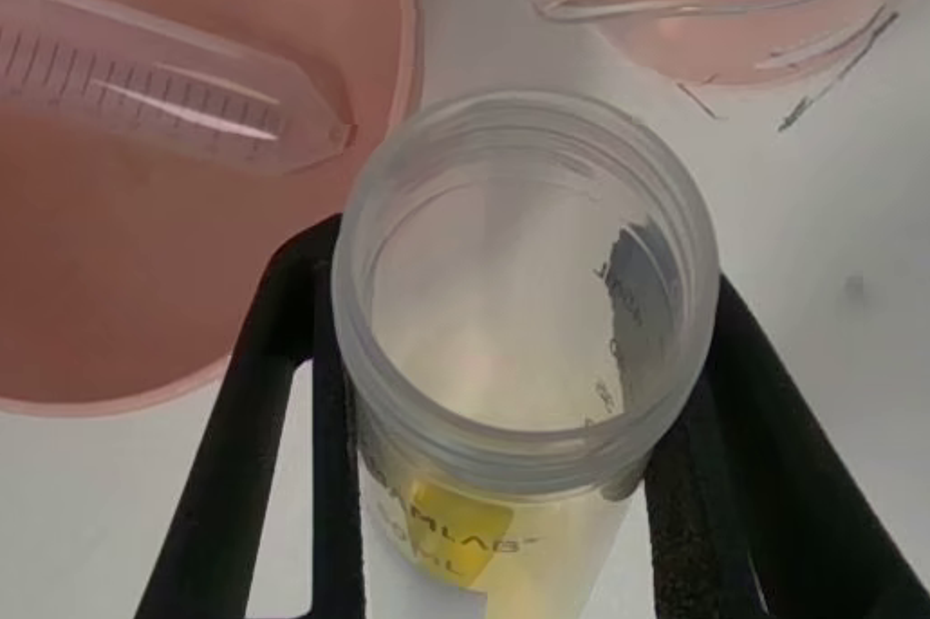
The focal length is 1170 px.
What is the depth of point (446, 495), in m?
0.11
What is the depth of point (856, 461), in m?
0.26
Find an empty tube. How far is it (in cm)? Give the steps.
Position in the image: (87, 49)
Endpoints: (67, 118), (106, 0)
Span in the image = sqrt((106 - 67)^2 + (118 - 0)^2) = 124 px
Actual span: about 2.8 cm
Distance from the camera = focal length * actual span / span in the image = 1170 * 2.8 / 124 = 26.4 cm
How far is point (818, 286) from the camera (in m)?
0.26
